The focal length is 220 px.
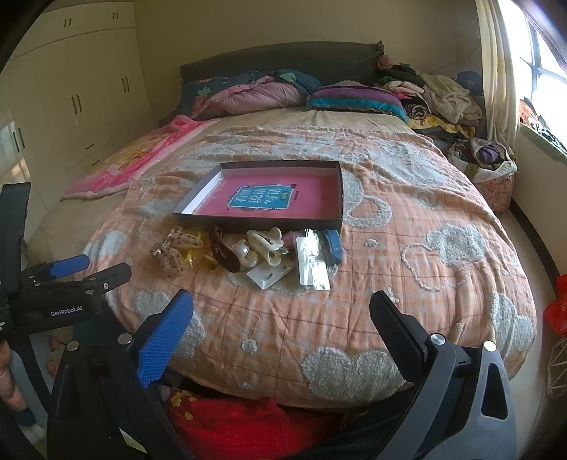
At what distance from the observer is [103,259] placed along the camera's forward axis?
13.93 inches

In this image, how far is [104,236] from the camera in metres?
0.40

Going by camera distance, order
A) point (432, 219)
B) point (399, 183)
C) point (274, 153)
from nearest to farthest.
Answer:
point (432, 219) → point (399, 183) → point (274, 153)

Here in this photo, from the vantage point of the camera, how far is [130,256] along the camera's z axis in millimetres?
358

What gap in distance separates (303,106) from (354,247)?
4.364 ft

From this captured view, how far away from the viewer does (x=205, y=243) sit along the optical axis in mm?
356

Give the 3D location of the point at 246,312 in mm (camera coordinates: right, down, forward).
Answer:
(-46, 104, 265)

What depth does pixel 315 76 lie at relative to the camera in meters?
1.66

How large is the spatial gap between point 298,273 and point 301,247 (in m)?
0.04

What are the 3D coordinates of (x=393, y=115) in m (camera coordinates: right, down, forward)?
(0.686, -0.720, 1.065)

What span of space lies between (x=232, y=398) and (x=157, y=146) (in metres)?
1.07

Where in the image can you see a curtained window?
[542,59]

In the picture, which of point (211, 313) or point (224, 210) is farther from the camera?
point (224, 210)

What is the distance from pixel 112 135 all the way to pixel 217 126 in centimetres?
180.1

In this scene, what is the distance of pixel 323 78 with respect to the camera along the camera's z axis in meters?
1.65

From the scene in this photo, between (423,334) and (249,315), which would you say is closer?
(423,334)

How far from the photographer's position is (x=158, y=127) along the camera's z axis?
2387 mm

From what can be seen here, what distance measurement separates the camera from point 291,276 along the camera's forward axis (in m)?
0.30
